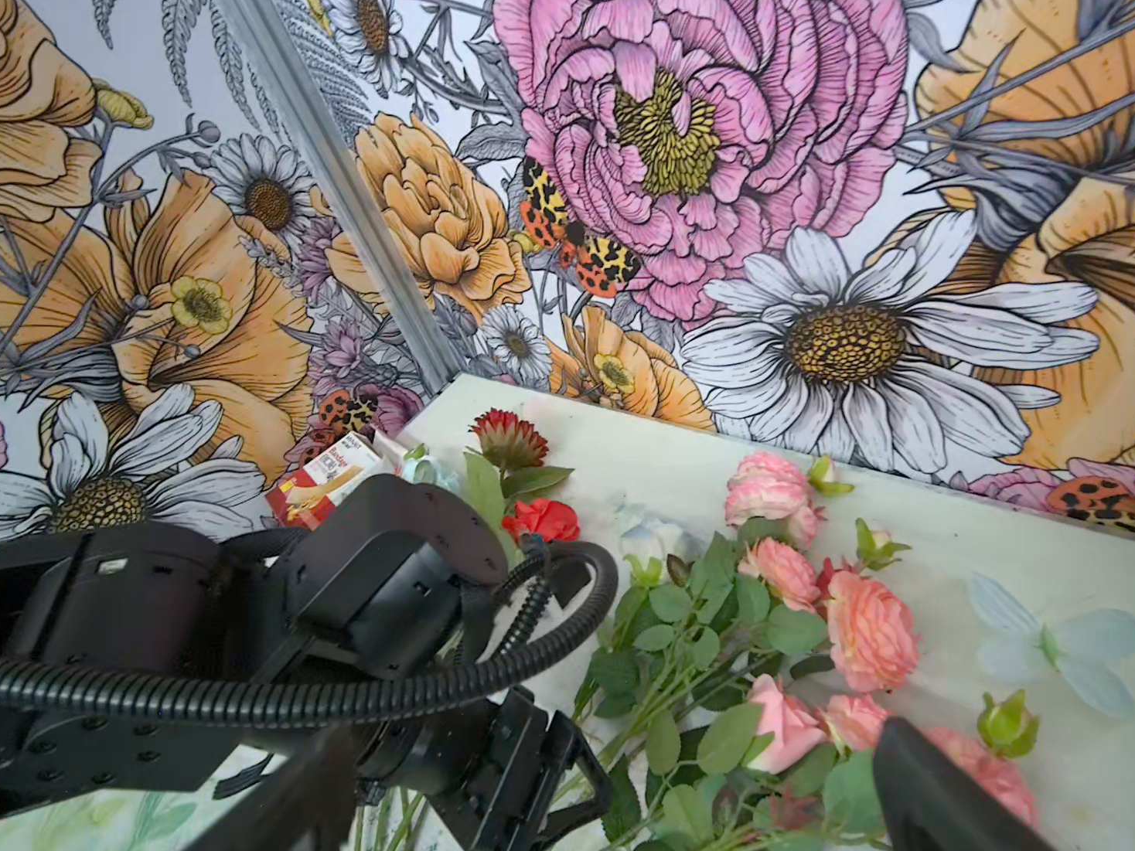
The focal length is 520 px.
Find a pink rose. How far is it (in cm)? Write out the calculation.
Position in the image: (870, 622)
Endpoints: (828, 633), (912, 625)
Span in the image = sqrt((912 - 828)**2 + (633 - 625)**2) = 84 px
Physical span ~ 5.5 cm
Distance = focal length * physical span / span in the image = 520 * 5.5 / 84 = 34.0 cm
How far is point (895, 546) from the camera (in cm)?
40.7
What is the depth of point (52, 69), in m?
0.464
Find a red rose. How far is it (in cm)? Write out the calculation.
Position in the image: (545, 519)
Endpoints: (502, 522), (576, 518)
Span in the image = sqrt((576 - 502)**2 + (522 - 518)**2) = 74 px
Physical span ~ 7.5 cm
Distance = focal length * physical span / span in the image = 520 * 7.5 / 74 = 52.7 cm
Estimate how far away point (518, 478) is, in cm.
60.0
